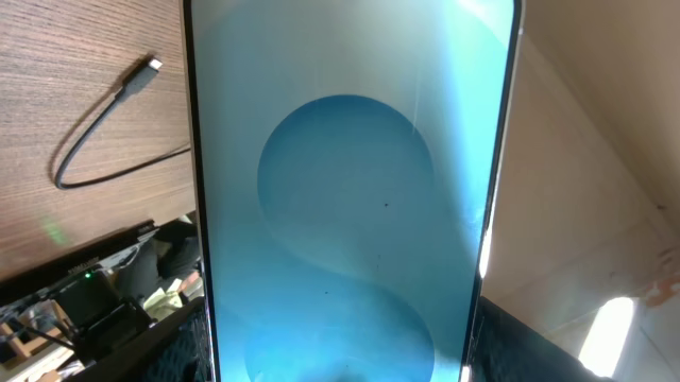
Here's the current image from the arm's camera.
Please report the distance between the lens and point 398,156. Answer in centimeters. ~8.0 centimeters
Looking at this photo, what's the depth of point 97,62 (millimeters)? ~203 millimeters
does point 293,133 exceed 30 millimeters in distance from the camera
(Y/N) Y
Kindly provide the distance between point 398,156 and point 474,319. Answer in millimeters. ~46 millimeters
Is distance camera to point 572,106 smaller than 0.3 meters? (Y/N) N
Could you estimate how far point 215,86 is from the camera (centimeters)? ~7.8 centimeters
